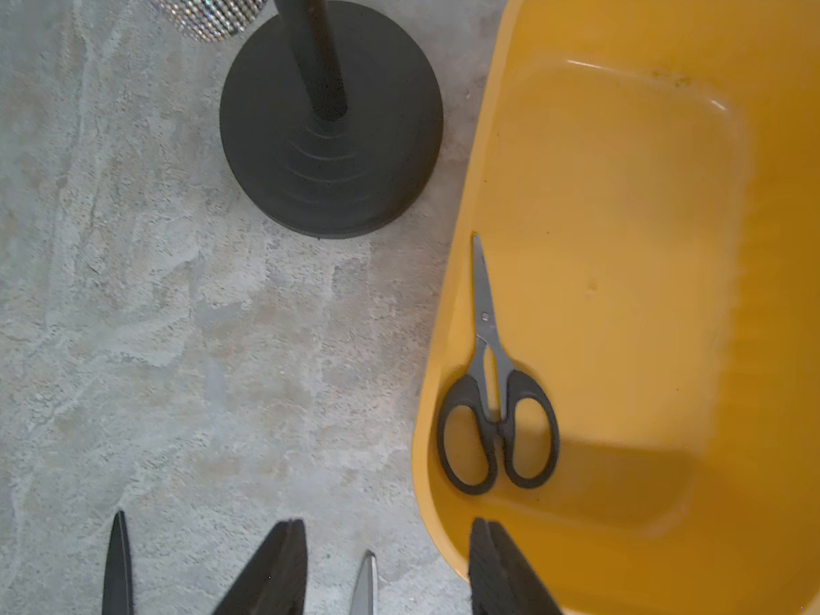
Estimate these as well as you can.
What's the offset between my fingertips and the black round stand at x=332, y=133, per axis of my own frame?
A: 3.1cm to the left; 4.4cm up; 15.6cm forward B: 3.1cm to the right; 4.4cm up; 15.6cm forward C: 3.1cm to the left; 4.4cm down; 15.6cm forward D: 3.1cm to the right; 4.4cm down; 15.6cm forward
A
